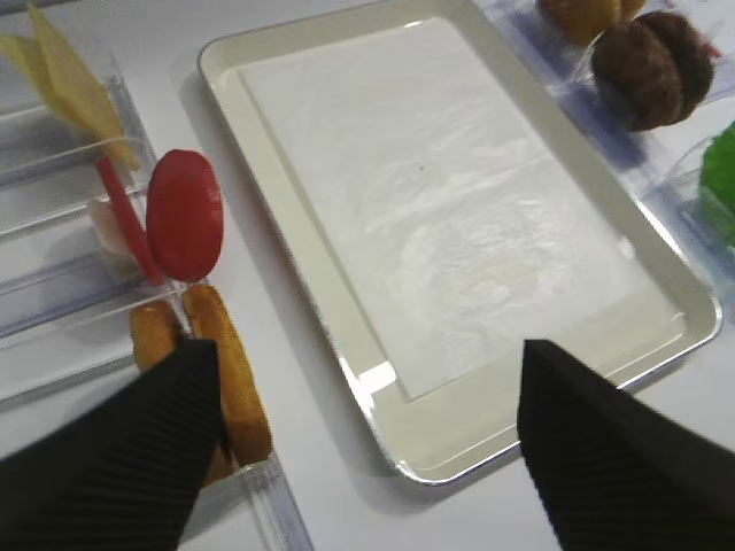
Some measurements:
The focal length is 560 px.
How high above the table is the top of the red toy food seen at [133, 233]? 7.7 centimetres
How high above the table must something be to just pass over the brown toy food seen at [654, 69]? 8.9 centimetres
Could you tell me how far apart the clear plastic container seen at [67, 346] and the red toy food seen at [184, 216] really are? 10.8 centimetres
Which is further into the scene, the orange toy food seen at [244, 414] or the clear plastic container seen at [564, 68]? the clear plastic container
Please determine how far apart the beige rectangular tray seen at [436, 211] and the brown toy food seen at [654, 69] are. 18.5 centimetres
